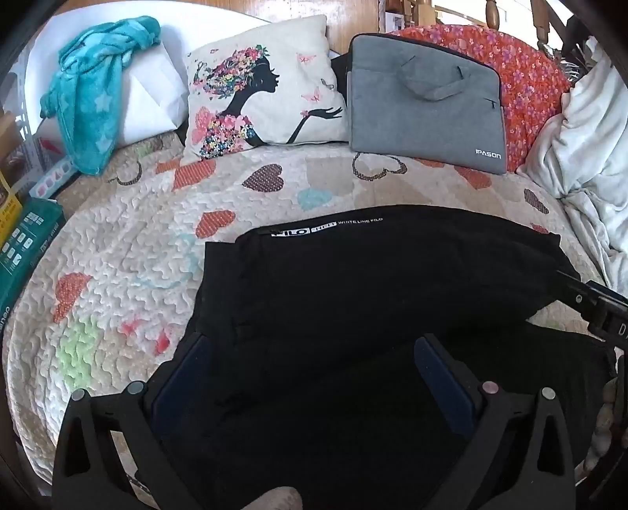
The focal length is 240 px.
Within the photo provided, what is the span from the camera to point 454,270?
21.4 centimetres

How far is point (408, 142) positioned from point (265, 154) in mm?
294

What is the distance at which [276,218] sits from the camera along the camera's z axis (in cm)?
32.5

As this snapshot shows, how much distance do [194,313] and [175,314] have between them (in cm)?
2.6

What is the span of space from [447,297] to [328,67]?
0.50 meters

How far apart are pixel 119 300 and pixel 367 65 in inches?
23.13

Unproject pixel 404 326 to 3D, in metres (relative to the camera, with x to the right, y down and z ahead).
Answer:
(0.073, 0.051, 0.181)

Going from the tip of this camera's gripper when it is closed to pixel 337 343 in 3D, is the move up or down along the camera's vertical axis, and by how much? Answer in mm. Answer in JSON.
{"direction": "down", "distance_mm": 27}

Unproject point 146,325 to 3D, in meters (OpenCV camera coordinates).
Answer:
(-0.176, 0.065, 0.205)

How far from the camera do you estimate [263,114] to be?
40.7 cm

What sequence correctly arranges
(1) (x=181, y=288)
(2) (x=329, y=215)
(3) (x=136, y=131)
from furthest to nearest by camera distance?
(3) (x=136, y=131)
(2) (x=329, y=215)
(1) (x=181, y=288)

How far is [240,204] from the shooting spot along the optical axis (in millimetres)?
351

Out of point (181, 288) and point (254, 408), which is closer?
point (254, 408)

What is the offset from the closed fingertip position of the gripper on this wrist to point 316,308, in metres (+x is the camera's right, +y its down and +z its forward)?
(0.003, 0.003, 0.075)

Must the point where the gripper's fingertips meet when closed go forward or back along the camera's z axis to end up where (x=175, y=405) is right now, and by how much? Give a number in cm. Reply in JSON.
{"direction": "back", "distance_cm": 6.4}

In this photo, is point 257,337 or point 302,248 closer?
point 257,337

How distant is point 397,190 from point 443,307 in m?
0.23

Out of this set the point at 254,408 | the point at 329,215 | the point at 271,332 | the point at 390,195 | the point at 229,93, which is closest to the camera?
the point at 254,408

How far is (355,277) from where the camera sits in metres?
0.23

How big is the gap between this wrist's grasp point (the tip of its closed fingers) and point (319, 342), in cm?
5.7

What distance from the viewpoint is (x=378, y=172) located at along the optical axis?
390mm

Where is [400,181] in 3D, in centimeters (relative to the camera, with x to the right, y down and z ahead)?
(14.8, -13.9, 37.0)

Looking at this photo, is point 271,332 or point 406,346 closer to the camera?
point 406,346

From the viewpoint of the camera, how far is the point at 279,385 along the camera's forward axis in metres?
0.16

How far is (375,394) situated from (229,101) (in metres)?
0.54

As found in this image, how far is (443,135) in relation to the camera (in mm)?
402

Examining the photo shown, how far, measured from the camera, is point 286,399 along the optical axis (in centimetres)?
15.0
